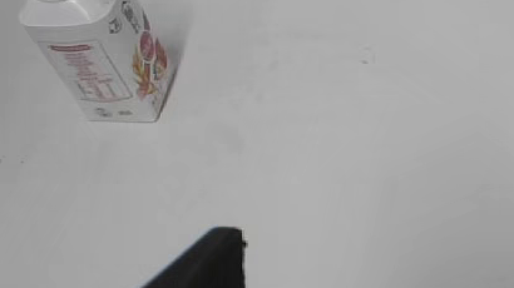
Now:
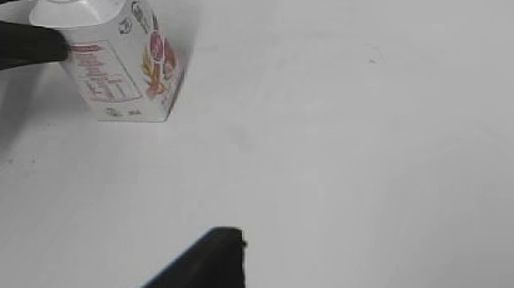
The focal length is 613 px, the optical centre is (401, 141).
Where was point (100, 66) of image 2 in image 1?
[90, 66]
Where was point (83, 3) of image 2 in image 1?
[72, 2]
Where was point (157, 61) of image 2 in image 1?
[147, 61]
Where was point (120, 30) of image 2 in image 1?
[111, 30]
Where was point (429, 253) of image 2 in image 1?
[420, 253]
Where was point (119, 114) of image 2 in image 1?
[109, 114]
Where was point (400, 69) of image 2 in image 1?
[392, 69]
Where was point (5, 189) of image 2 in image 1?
out of view
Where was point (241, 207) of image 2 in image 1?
[232, 207]
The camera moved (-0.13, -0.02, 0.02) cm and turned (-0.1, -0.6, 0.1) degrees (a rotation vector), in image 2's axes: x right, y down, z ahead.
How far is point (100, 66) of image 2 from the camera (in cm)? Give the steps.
Same point in image 1: (90, 66)
Lens distortion: small
With the camera's turn undone = (90, 66) rotated by (0.1, 0.6, -0.1) degrees = (98, 66)
Disparity in x = 98 − 100 = -2 px, too small to triangulate
Estimated depth ≈ 40.1 cm
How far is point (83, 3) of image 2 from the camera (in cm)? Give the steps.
Same point in image 1: (72, 2)
Lens distortion: small
With the camera's turn undone = (72, 2) rotated by (0.1, 0.6, -0.1) degrees = (80, 2)
Disparity in x = 80 − 83 = -3 px, too small to triangulate
Estimated depth ≈ 37.1 cm
